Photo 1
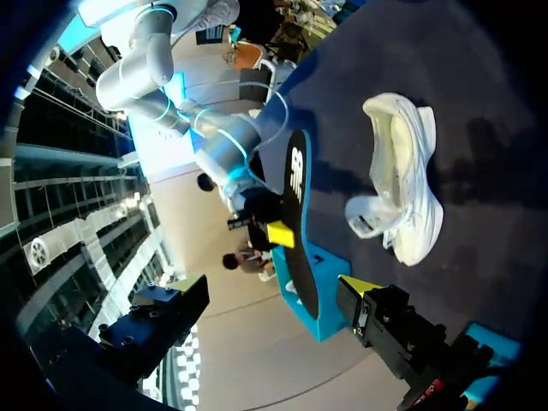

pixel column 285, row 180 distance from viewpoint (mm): 231
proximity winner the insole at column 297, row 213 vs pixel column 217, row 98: insole at column 297, row 213
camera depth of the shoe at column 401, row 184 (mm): 182
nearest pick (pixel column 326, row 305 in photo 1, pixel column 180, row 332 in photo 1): pixel column 180, row 332 in photo 1
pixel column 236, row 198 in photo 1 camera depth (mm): 363
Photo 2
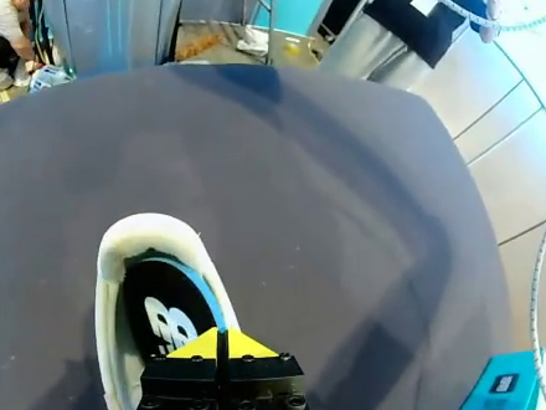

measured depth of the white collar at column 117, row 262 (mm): 97
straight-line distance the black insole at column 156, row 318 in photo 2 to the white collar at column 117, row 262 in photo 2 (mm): 37
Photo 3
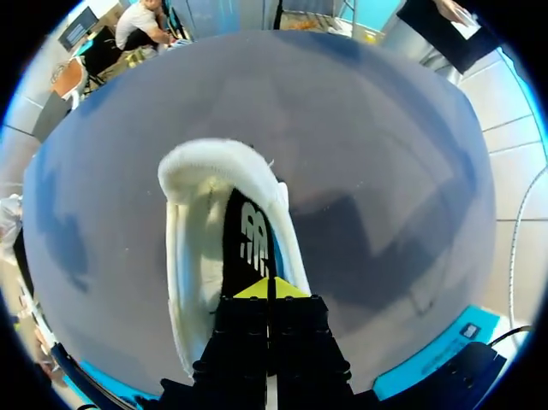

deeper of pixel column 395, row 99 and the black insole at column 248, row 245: pixel column 395, row 99
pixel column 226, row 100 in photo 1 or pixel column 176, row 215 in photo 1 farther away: pixel column 176, row 215 in photo 1
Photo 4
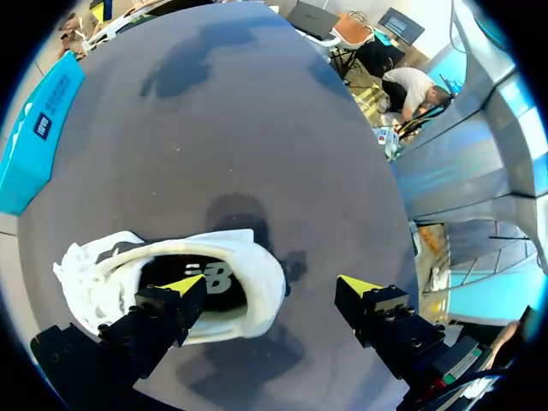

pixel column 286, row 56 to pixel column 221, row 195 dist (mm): 320
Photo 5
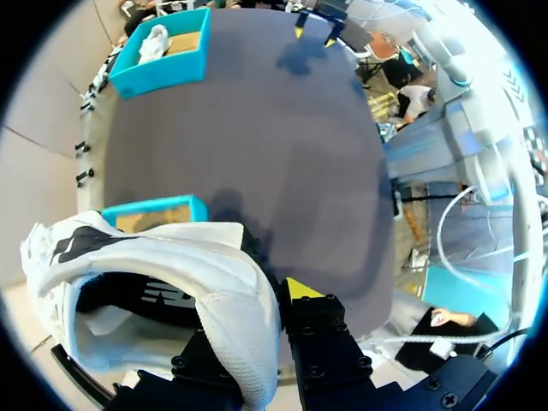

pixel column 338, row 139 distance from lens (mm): 539
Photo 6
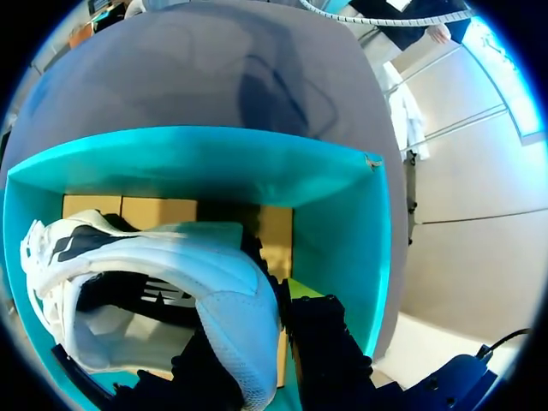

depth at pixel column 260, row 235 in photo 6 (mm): 200
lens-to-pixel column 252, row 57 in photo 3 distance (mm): 183
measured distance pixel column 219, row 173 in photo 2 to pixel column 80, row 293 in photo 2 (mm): 171
